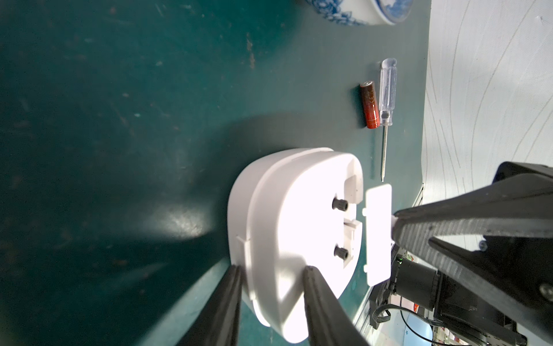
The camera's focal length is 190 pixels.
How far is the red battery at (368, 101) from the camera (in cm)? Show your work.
True size: about 4.8 cm
Endpoints: (366, 82), (373, 128)
Apparent size = sqrt((373 - 366)^2 + (128 - 82)^2) = 47 px
Distance = focal length * true size / apparent size = 190 * 4.8 / 47 = 19.4 cm
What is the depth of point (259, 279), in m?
0.083
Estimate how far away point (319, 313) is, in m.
0.070
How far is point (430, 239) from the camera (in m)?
0.109
